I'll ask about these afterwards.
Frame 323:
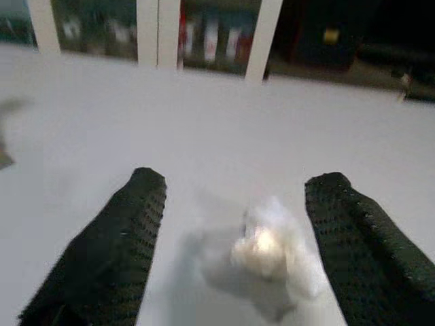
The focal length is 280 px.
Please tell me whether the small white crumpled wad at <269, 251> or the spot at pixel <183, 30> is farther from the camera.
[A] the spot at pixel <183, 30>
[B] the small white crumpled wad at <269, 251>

A

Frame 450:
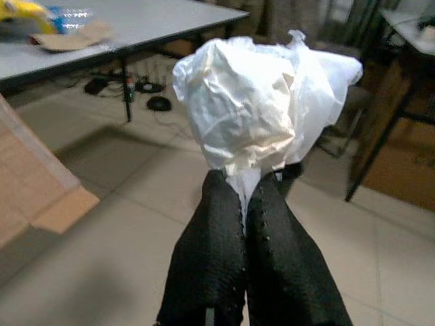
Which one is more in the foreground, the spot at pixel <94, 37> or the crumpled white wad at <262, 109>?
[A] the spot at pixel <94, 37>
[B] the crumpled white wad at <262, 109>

B

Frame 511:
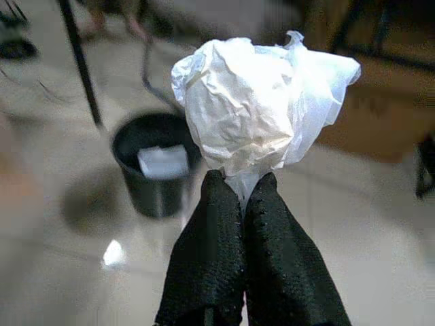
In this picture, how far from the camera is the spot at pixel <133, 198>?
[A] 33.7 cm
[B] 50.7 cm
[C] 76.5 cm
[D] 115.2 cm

C

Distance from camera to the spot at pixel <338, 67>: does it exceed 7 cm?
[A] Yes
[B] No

A

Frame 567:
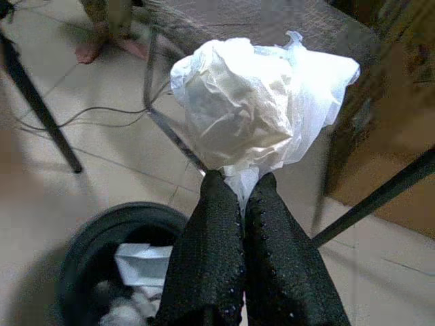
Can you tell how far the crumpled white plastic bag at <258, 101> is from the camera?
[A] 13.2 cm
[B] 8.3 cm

B

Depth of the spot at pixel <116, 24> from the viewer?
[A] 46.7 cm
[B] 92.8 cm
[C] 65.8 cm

B

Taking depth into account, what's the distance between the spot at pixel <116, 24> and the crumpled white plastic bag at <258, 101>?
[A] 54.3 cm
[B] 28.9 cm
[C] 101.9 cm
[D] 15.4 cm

C

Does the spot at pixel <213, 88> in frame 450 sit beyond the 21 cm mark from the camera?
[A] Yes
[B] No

B

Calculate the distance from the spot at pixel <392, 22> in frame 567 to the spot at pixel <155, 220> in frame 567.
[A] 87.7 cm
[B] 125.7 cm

A

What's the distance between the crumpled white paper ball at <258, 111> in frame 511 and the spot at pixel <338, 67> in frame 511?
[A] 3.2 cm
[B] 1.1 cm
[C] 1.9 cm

A

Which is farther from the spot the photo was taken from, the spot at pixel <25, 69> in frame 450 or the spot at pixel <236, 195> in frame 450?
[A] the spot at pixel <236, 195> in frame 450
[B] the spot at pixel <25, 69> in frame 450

B

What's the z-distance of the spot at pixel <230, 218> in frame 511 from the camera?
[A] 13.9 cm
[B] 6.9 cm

B

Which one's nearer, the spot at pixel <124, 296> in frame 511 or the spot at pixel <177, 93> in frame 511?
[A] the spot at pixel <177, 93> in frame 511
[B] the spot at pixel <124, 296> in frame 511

A

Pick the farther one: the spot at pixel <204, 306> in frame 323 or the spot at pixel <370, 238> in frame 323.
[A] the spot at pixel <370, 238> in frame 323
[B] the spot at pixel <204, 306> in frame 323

B

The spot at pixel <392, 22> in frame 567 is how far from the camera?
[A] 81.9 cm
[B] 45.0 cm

A

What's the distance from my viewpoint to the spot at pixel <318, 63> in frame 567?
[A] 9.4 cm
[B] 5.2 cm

A

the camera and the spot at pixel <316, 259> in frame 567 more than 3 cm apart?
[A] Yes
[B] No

A

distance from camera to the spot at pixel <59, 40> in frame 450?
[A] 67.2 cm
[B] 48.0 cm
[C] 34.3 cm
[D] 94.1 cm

B

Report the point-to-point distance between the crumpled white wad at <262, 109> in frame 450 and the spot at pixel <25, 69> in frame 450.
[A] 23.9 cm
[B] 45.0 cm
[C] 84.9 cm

B

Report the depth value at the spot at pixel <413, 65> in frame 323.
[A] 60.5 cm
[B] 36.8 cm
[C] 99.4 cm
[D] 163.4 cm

C

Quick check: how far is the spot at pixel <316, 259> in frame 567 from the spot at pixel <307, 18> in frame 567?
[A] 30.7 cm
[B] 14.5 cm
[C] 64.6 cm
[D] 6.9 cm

C

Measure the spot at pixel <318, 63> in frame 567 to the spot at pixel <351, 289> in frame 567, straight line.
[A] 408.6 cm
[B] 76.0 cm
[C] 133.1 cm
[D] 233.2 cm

B

